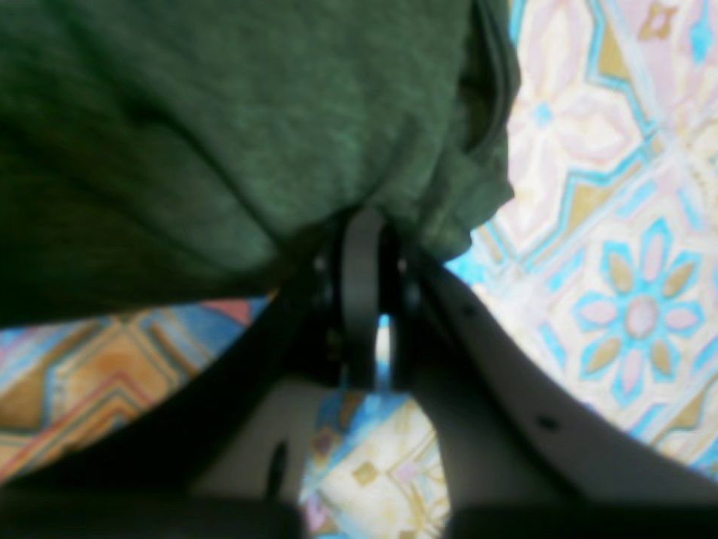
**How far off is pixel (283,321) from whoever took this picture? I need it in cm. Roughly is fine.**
8cm

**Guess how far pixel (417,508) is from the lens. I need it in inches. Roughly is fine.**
6in

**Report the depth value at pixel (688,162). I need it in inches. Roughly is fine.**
6in

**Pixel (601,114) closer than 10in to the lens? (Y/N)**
Y

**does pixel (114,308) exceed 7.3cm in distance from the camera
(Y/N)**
Y

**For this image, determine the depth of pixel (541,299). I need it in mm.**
151mm

